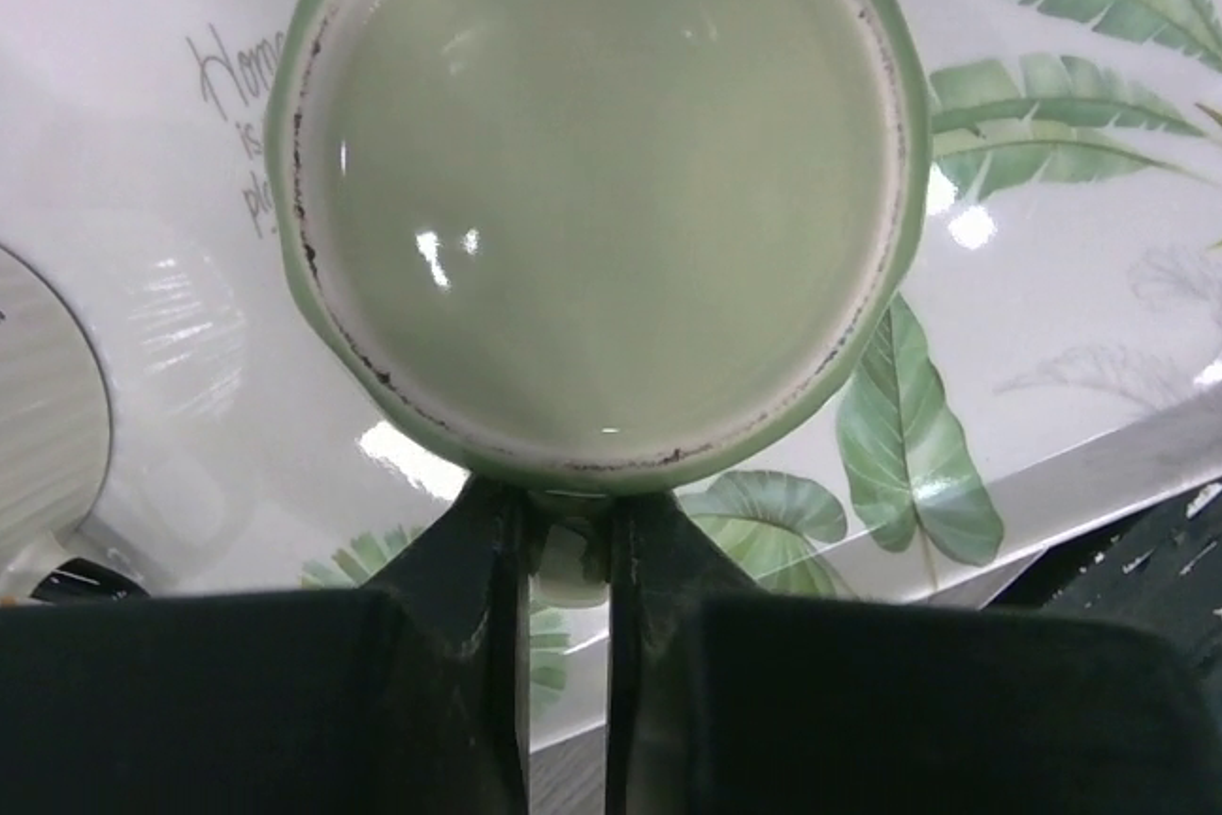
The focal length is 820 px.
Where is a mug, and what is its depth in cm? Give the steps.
Position in the image: (600, 146)
Edge pixels: (276, 202), (923, 202)
Apparent size = 923 - 276 = 647 px
True size ≈ 7.4 cm
Depth = focal length * true size / apparent size = 820 * 7.4 / 647 = 9.4 cm
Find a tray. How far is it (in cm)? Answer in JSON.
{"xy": [1128, 332], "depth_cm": 19.0}
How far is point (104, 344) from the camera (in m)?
0.186
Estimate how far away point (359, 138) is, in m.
0.091
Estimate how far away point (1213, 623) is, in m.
0.210
